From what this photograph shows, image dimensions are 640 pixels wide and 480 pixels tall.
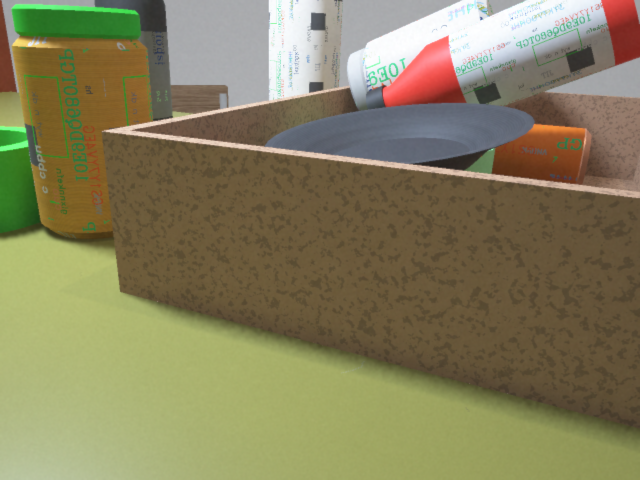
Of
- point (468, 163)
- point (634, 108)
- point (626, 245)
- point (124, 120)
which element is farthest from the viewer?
point (634, 108)

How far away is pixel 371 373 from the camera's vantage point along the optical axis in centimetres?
19.2

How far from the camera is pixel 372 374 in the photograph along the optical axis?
192 millimetres

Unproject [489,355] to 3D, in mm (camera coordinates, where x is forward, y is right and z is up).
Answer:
(182, 59, -40)

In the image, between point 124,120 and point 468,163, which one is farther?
point 124,120

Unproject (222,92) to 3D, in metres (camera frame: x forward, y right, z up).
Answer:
(2.031, -0.378, 0.573)

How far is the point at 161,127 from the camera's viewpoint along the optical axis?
241mm

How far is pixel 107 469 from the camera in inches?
5.75

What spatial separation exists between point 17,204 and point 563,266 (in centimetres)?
30.0

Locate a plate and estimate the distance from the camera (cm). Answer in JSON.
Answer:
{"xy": [411, 133], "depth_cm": 32.2}

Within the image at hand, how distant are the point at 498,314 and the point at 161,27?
0.415m

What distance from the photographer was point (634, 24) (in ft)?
0.967

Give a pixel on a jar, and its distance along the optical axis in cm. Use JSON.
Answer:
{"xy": [76, 101], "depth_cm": 27.4}

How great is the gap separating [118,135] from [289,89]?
1.134 ft

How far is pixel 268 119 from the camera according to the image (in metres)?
0.333

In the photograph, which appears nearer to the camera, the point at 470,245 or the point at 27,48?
the point at 470,245

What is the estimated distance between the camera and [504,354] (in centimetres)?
17.9

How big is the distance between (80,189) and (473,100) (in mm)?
249

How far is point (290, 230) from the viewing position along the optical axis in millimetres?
198
